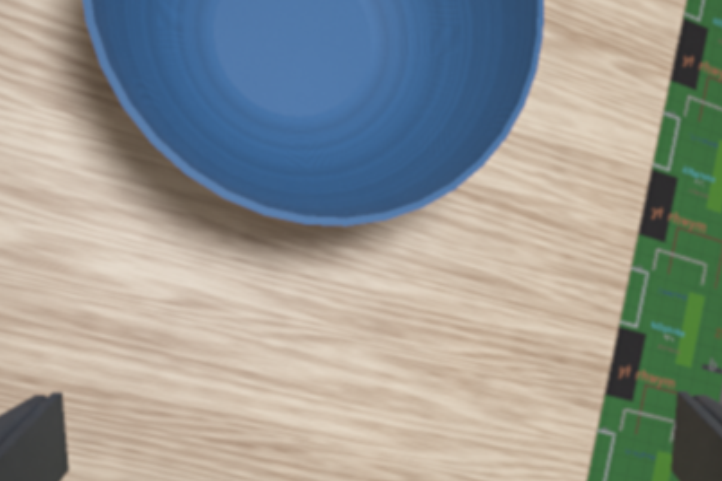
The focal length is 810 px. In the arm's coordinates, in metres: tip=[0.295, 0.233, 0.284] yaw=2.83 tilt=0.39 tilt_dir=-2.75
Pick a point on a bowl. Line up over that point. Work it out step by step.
Bowl: pixel (313, 4)
Where the gripper would land: (193, 323)
Offset right in the picture ≈ 0.054 m
Offset up in the picture ≈ 0.150 m
Picture right, in the arm's axes = (cos(yaw), sin(yaw)) = (cos(2.83), sin(2.83)) = (-0.952, 0.307)
Picture up, in the arm's axes = (-sin(yaw), cos(yaw)) = (-0.307, -0.952)
Move = offset right · picture right + offset up · picture up = 0.054 · (-0.952, 0.307) + 0.150 · (-0.307, -0.952) = (-0.097, -0.126) m
New position = tip + move = (0.295, 0.233) + (-0.097, -0.126) = (0.198, 0.107) m
Distance to move = √((-0.097)² + (-0.126)²) = 0.159 m
Lined up before moving (within 0.02 m)? 0.159 ≥ 0.02, so no
